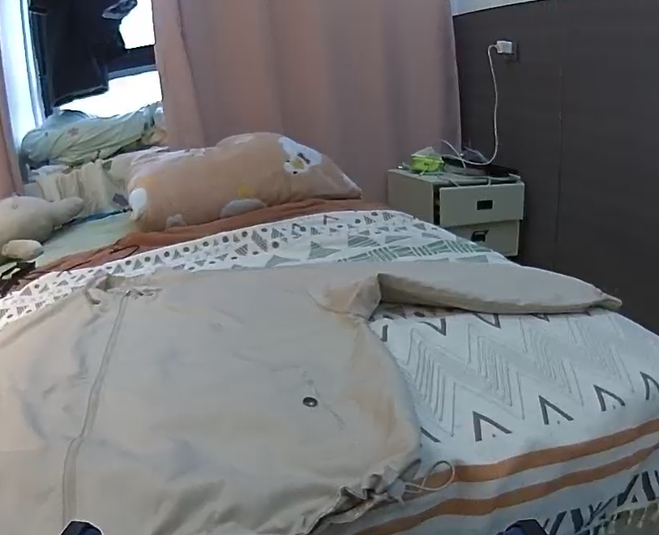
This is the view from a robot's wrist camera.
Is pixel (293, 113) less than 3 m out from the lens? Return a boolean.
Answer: true
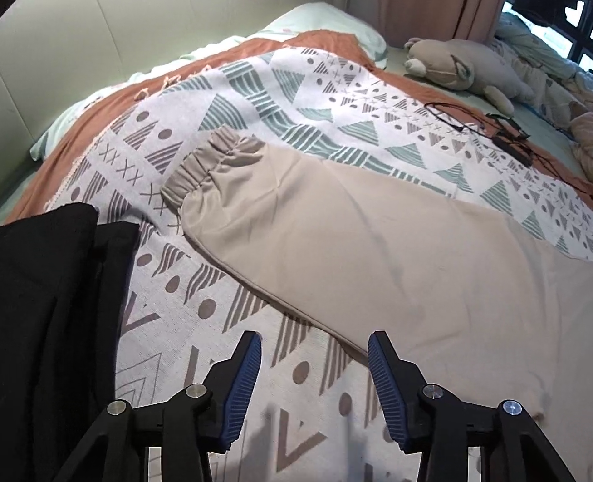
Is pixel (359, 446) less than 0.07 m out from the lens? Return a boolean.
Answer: false
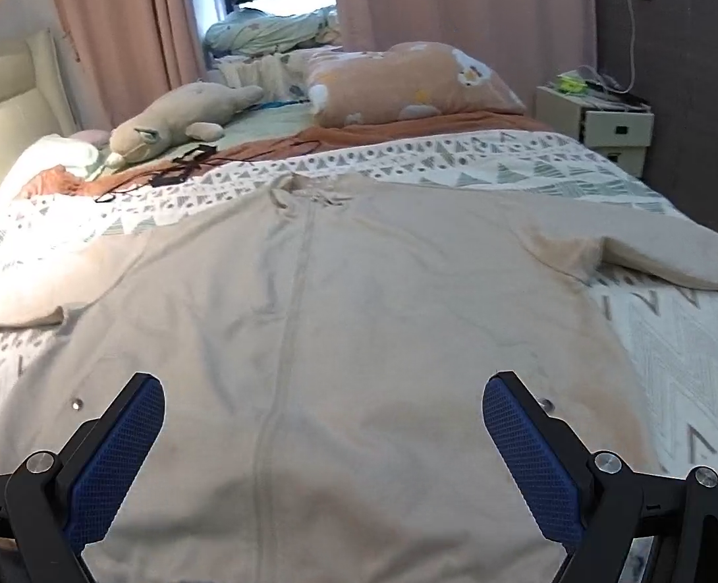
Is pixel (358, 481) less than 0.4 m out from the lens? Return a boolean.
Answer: true
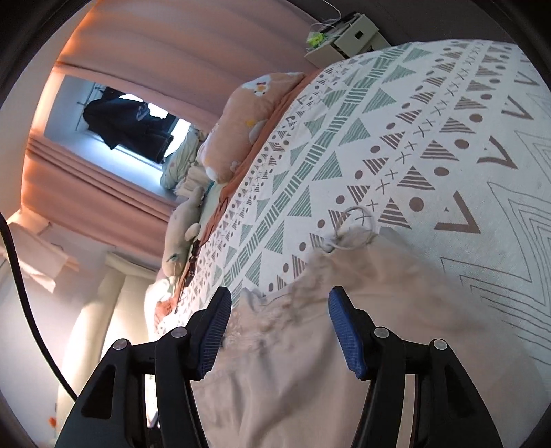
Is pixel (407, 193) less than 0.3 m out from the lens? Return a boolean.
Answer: true
